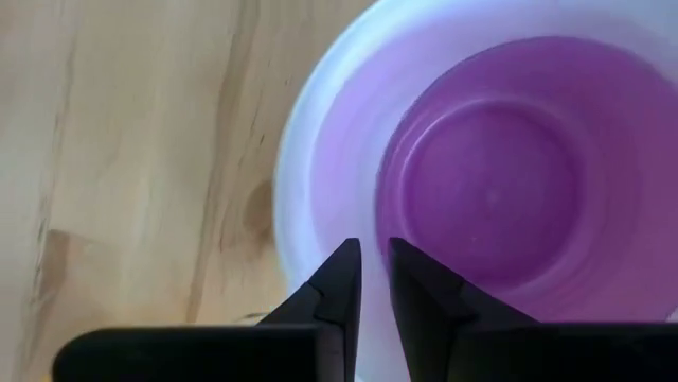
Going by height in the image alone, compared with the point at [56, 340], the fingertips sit higher.
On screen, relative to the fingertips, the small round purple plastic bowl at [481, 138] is higher.
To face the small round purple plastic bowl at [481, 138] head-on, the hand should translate 52 millimeters to the right and 24 millimeters up.
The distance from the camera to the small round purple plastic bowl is 154 millimeters.
